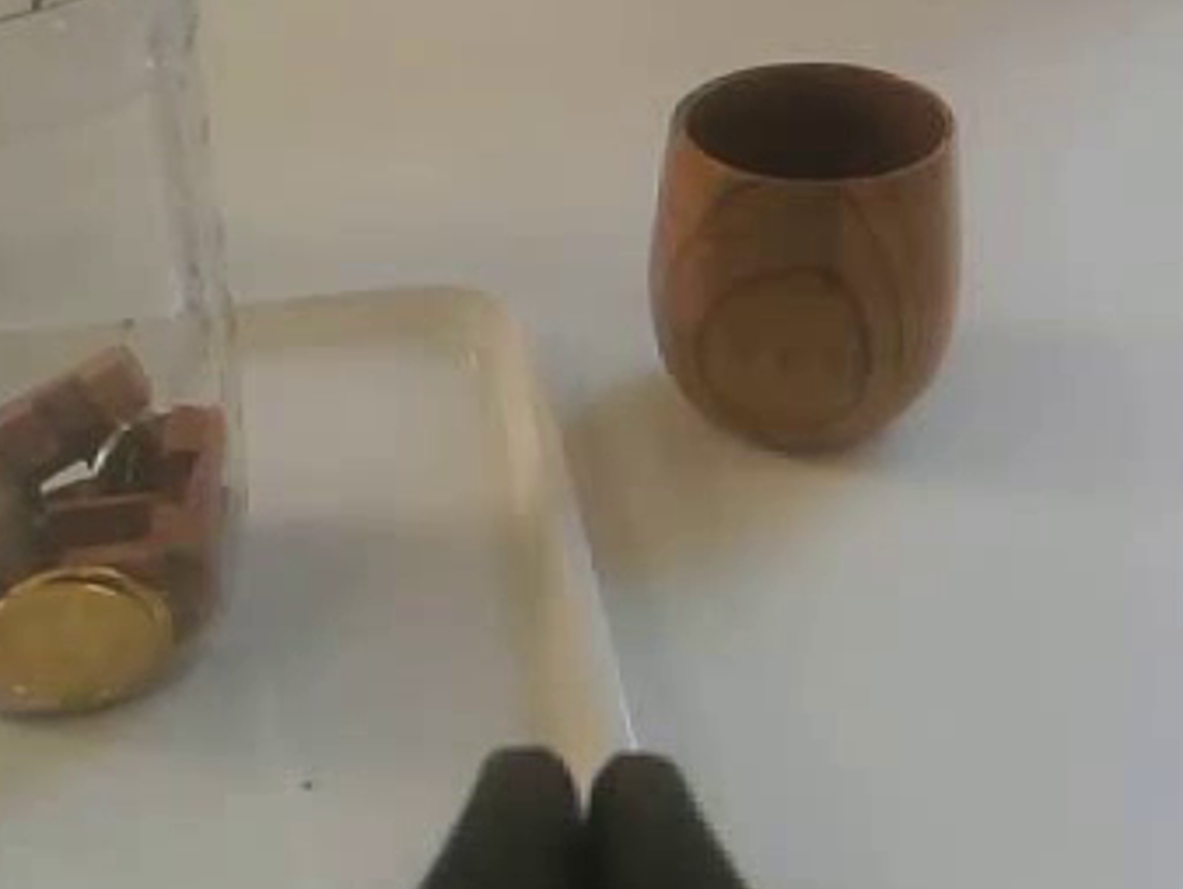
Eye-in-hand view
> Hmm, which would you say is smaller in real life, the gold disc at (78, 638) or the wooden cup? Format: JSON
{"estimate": "gold disc"}
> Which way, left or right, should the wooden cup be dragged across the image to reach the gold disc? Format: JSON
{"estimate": "left"}
